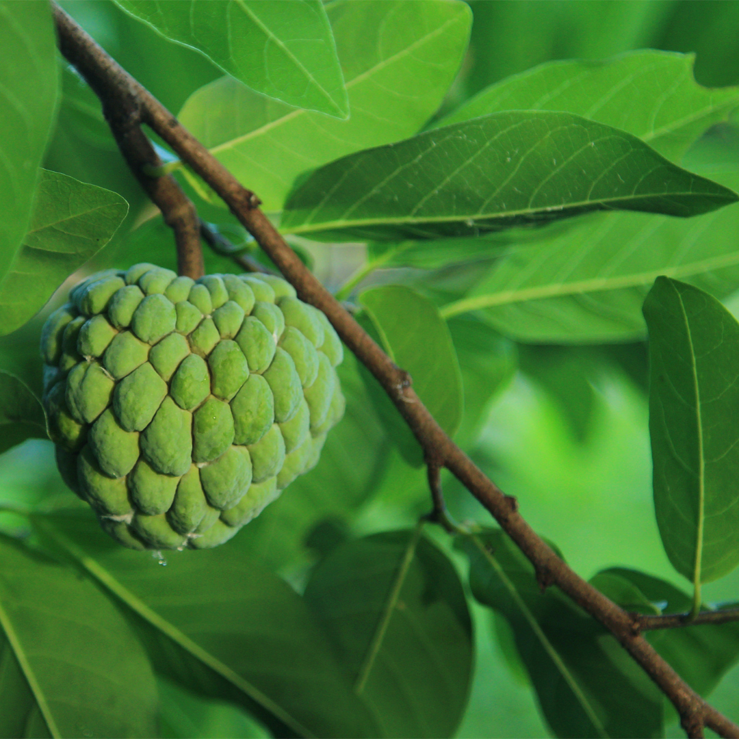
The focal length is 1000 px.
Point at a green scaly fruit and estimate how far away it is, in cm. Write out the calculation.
Pixel: (185, 399)
Opposite edges: (50, 432), (341, 359)
Apparent span = √((341 - 50)² + (432 - 359)²) = 300 px
Real span ≈ 7.5 cm
Distance from the camera = focal length · real span / apparent span = 1000 · 7.5 / 300 = 25.0 cm
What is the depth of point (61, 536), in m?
0.316
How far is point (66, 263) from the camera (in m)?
0.251
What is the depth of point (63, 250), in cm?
24.8
